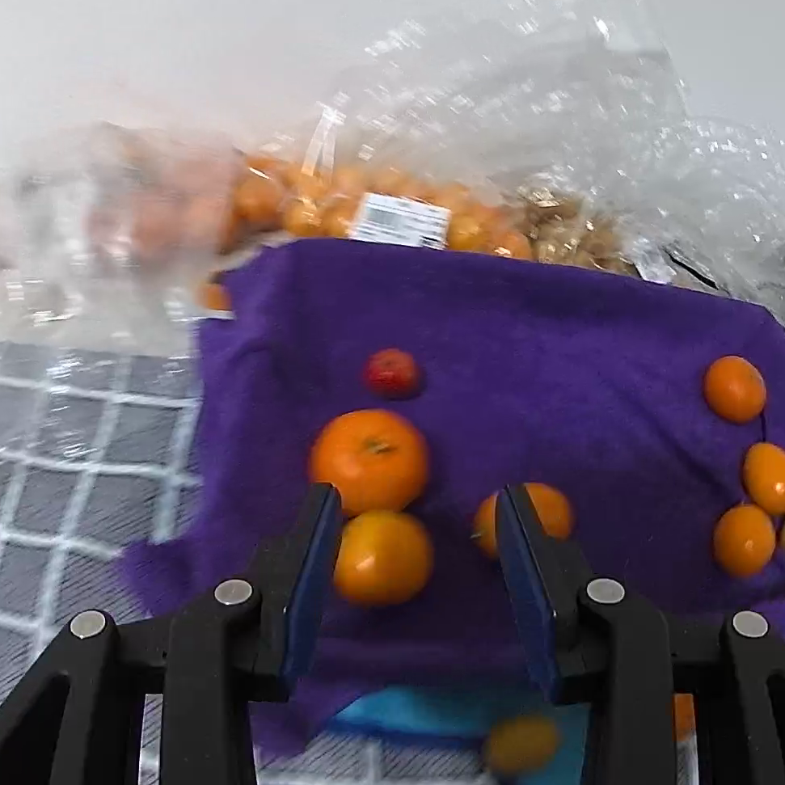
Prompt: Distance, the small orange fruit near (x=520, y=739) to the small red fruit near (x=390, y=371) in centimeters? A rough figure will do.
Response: 16 cm

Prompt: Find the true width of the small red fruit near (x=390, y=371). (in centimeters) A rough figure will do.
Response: 3 cm

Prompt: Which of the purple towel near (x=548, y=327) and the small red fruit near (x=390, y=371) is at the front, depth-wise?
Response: the small red fruit

